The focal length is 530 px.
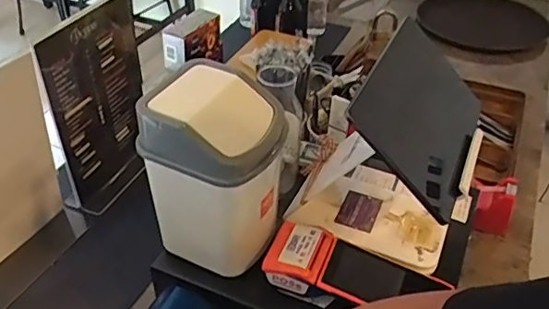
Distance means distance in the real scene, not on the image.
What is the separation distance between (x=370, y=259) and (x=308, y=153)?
201 millimetres

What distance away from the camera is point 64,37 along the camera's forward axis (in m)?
0.737

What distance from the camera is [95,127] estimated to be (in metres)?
0.854

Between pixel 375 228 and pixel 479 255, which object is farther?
pixel 479 255

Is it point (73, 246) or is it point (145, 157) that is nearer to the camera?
point (145, 157)

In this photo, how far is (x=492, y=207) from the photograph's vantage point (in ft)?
2.707

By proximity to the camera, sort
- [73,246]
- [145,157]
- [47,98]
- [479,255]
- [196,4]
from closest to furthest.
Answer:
1. [145,157]
2. [47,98]
3. [479,255]
4. [73,246]
5. [196,4]

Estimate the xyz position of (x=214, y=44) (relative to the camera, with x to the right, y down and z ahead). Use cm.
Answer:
(-12.2, -22.3, 108.8)

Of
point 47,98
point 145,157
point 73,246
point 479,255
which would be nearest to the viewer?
point 145,157

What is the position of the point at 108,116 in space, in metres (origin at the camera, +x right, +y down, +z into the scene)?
(-0.275, -0.063, 0.885)

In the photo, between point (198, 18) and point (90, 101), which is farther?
point (198, 18)

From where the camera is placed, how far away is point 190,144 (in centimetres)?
53.2

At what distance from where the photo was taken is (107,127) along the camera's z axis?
0.887 metres

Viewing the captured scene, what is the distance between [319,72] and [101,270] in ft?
1.739

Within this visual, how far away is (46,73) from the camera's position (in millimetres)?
725

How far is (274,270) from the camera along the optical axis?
614 millimetres

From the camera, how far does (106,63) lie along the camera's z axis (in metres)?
0.847

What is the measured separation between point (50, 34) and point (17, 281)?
38.6 cm

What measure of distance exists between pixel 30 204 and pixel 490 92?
2.954 feet

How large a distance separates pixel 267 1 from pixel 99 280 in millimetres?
675

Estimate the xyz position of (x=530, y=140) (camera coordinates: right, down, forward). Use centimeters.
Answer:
(48.7, -2.6, 102.2)

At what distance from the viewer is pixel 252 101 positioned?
60.0 centimetres

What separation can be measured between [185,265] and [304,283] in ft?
0.512
